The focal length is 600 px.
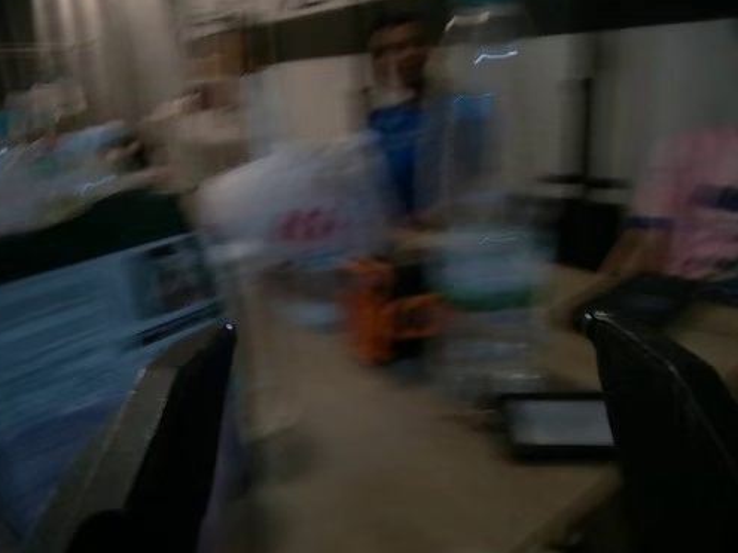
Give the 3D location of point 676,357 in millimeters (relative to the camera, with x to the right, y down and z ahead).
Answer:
(43, 11, 85)

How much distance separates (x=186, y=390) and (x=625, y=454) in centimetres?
6.6

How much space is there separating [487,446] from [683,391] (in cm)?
36.8

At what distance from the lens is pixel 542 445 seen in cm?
41.7

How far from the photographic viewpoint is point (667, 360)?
0.084m

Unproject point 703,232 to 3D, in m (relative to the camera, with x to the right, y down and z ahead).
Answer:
(0.554, -0.073, 0.991)

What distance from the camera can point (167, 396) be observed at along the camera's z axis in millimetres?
79

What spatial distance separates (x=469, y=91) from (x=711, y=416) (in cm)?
34.9

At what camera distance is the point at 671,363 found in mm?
83

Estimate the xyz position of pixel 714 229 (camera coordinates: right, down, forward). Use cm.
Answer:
(56.6, -7.7, 97.7)

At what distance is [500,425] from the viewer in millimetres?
450

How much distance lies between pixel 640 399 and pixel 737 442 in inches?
0.66

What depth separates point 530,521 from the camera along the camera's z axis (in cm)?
35.9

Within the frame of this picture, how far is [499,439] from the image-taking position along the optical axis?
438mm

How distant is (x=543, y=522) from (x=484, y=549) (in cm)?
4.1

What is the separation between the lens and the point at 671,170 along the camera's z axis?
3.370 feet

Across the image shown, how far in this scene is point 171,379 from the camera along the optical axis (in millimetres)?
81
